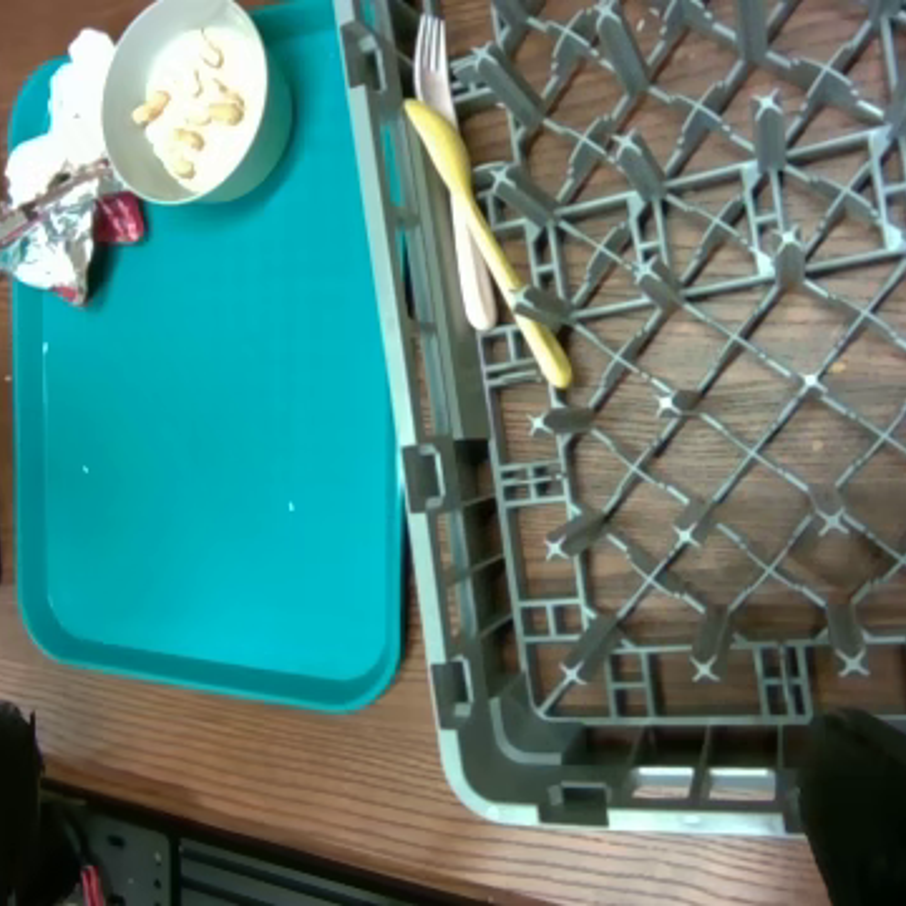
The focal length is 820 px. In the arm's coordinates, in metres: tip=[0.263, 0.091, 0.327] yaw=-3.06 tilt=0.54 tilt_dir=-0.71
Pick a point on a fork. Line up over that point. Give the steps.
Fork: pixel (434, 89)
Spot straight below the gripper: (685, 488)
Gap right in the picture ≈ -0.121 m
Gap up in the picture ≈ 0.199 m
Picture right, in the arm's axes = (cos(yaw), sin(yaw)) = (cos(-3.06), sin(-3.06)) = (-0.997, -0.082)
Picture up, in the arm's axes = (-sin(yaw), cos(yaw)) = (0.082, -0.997)
Move = gap right * picture right + gap up * picture up = -0.121 * (-0.997, -0.082) + 0.199 * (0.082, -0.997) = (0.137, -0.188) m
New position = tip + move = (0.263, 0.091) + (0.137, -0.188) = (0.400, -0.097) m
Length of the move = sqrt(0.137^2 + (-0.188)^2) = 0.233 m
Lined up to begin with (within 0.02 m)? 0.233 >= 0.02, so no
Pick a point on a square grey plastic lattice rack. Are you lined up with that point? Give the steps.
Square grey plastic lattice rack: pixel (836, 381)
Spot straight below the gripper: (685, 488)
Gap right in the picture ≈ 0.065 m
Gap up in the picture ≈ 0.051 m
Picture right, in the arm's axes = (cos(yaw), sin(yaw)) = (cos(-3.06), sin(-3.06)) = (-0.997, -0.082)
Picture up, in the arm's axes = (-sin(yaw), cos(yaw)) = (0.082, -0.997)
Move = gap right * picture right + gap up * picture up = 0.065 * (-0.997, -0.082) + 0.051 * (0.082, -0.997) = (-0.061, -0.056) m
New position = tip + move = (0.263, 0.091) + (-0.061, -0.056) = (0.202, 0.035) m
Length of the move = sqrt((-0.061)^2 + (-0.056)^2) = 0.083 m
Lined up (within 0.02 m)? 0.083 >= 0.02, so no
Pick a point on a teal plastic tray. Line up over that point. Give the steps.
Teal plastic tray: pixel (210, 494)
Spot straight below the gripper: (685, 488)
Gap right in the picture ≈ -0.289 m
Gap up in the picture ≈ -0.017 m
Picture right, in the arm's axes = (cos(yaw), sin(yaw)) = (cos(-3.06), sin(-3.06)) = (-0.997, -0.082)
Picture up, in the arm's axes = (-sin(yaw), cos(yaw)) = (0.082, -0.997)
Move = gap right * picture right + gap up * picture up = -0.289 * (-0.997, -0.082) + (-0.017) * (0.082, -0.997) = (0.287, 0.041) m
New position = tip + move = (0.263, 0.091) + (0.287, 0.041) = (0.550, 0.132) m
Length of the move = sqrt(0.287^2 + 0.041^2) = 0.290 m
Lined up to begin with (within 0.02 m)? 0.290 >= 0.02, so no
